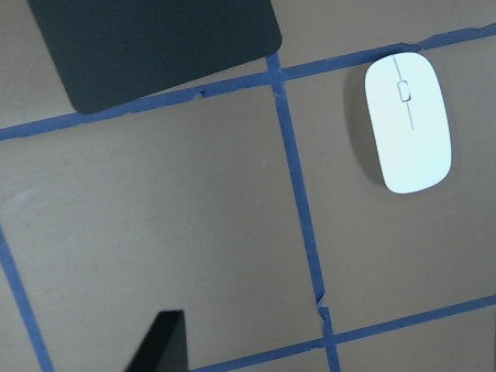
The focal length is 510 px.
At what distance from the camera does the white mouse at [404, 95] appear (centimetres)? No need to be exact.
approximately 39 centimetres
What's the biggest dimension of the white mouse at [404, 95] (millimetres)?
approximately 110 millimetres
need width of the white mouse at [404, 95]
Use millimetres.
approximately 57 millimetres
